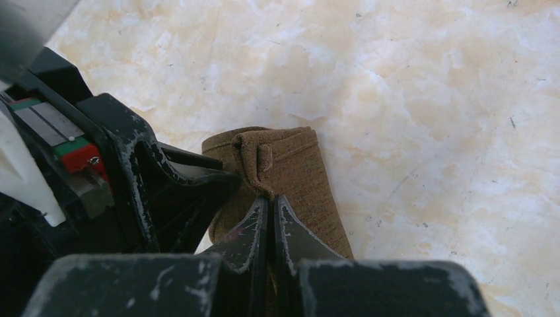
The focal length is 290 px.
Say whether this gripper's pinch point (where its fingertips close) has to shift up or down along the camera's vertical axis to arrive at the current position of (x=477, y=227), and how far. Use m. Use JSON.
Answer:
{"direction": "down", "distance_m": 0.021}

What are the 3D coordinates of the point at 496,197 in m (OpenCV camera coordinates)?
(0.133, 0.023, 0.174)

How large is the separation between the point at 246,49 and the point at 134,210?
7.01 inches

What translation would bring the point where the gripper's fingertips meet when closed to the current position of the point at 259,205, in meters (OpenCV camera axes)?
(-0.005, -0.001, -0.028)

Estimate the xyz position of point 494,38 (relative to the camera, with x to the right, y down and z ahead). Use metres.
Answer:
(0.145, -0.082, 0.190)

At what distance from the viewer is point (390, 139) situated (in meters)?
0.20

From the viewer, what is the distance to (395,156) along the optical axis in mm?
193

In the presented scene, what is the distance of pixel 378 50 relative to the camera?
209mm

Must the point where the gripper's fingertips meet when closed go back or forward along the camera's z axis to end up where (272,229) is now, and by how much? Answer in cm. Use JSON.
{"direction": "back", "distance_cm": 4.4}

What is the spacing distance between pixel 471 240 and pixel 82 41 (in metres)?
0.38

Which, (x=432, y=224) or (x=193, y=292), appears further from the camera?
(x=432, y=224)

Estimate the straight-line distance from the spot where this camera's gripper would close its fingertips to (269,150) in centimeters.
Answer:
2.6

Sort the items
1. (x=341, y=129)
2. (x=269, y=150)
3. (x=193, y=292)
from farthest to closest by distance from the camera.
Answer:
(x=341, y=129)
(x=269, y=150)
(x=193, y=292)

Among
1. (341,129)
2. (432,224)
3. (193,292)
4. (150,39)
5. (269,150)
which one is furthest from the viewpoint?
(150,39)

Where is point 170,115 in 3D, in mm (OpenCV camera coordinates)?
(-94, -38, 244)

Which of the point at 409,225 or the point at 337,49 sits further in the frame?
the point at 337,49

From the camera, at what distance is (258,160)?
0.475 feet

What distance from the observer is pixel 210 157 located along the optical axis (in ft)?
0.61

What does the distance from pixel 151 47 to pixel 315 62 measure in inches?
6.15

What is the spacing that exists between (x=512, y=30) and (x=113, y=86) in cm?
32.2

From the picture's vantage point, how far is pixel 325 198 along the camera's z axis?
0.19 meters

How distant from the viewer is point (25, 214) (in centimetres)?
7.7

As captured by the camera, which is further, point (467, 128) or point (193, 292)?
point (467, 128)

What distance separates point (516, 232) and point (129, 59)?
331 millimetres

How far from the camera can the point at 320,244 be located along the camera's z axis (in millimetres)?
84

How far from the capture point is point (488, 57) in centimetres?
18.9

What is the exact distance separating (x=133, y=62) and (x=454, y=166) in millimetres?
280
